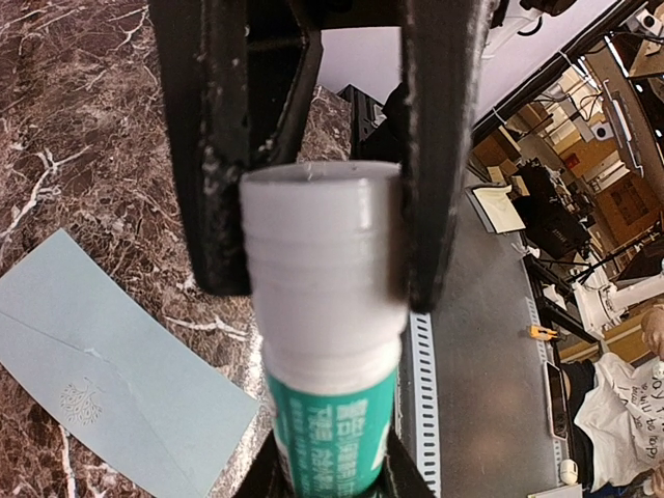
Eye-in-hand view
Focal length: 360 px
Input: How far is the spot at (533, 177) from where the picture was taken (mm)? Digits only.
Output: 3101
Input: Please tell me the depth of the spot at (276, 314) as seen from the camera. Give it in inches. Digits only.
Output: 1.8
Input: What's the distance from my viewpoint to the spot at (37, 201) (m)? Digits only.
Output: 0.232
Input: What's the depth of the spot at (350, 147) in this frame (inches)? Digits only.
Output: 21.2
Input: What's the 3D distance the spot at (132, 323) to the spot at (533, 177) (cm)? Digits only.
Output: 372.6
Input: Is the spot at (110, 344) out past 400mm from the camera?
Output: No
